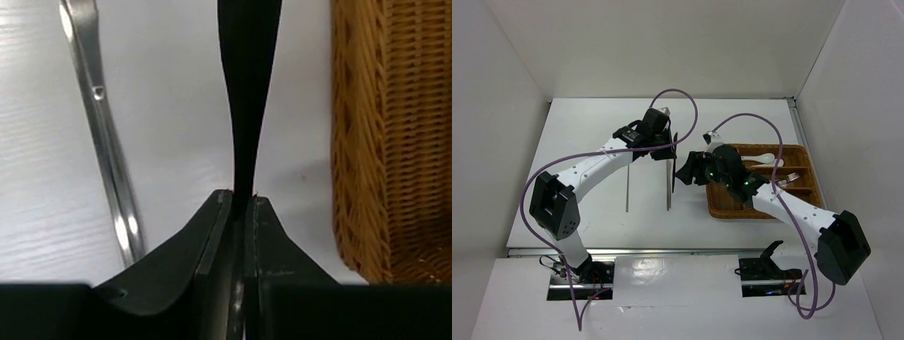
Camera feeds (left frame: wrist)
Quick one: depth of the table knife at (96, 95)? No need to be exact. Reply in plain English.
The table knife at (96, 95) appears at a camera distance of 28 cm.

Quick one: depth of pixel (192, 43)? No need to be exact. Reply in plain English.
Pixel (192, 43) appears at a camera distance of 29 cm.

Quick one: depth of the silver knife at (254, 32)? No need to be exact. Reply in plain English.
The silver knife at (254, 32) appears at a camera distance of 11 cm.

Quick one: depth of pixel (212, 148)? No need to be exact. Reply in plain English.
Pixel (212, 148) appears at a camera distance of 31 cm.

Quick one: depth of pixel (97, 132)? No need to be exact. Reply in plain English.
Pixel (97, 132) appears at a camera distance of 28 cm.

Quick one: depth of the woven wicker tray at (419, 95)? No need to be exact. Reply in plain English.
The woven wicker tray at (419, 95) appears at a camera distance of 35 cm.

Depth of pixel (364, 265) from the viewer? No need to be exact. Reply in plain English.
Pixel (364, 265) appears at a camera distance of 33 cm.

